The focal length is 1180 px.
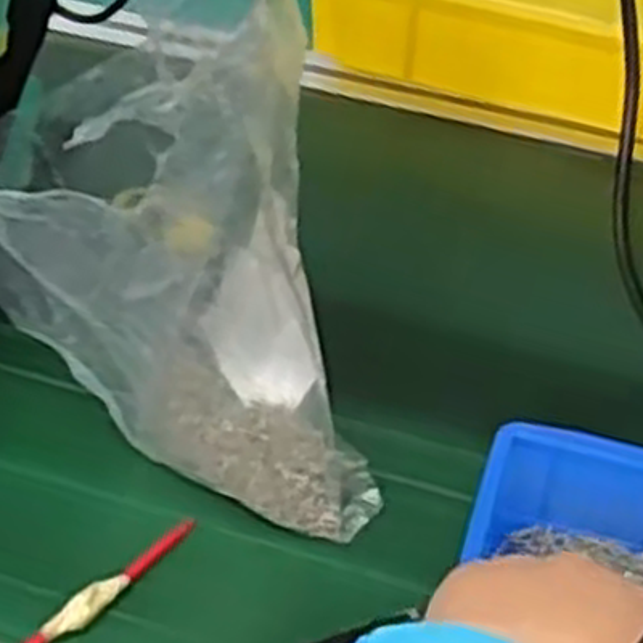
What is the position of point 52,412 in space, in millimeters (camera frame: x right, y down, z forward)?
(-122, 41, 550)

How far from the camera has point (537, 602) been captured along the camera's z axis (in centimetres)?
37.6

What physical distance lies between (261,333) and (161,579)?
0.124m

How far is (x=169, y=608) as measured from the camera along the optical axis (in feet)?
1.857

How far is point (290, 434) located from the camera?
0.533 meters

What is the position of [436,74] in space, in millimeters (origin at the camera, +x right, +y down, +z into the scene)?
(72, -155, 733)

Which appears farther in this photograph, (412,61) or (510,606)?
(412,61)

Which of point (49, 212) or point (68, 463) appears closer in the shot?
point (49, 212)

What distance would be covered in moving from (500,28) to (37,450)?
1.234 ft

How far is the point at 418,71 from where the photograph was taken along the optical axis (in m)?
0.734

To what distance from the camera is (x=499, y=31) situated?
718 millimetres

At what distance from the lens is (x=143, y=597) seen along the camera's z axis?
56.4cm

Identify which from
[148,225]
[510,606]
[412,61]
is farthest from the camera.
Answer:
[412,61]

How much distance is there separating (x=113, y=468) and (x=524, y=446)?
0.188 metres

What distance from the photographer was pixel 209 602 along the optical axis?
22.41 inches

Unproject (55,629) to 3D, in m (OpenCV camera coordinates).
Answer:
(-0.103, 0.120, 0.475)

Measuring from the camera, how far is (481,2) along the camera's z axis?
71.2 cm

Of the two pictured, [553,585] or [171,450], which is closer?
[553,585]

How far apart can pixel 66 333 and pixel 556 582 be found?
0.741 feet

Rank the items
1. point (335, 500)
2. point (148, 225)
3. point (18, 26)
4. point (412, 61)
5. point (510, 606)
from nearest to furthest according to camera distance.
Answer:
point (510, 606) < point (148, 225) < point (335, 500) < point (18, 26) < point (412, 61)

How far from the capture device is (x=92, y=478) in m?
0.556

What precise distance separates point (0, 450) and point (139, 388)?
0.082 metres

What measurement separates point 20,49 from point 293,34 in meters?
0.202
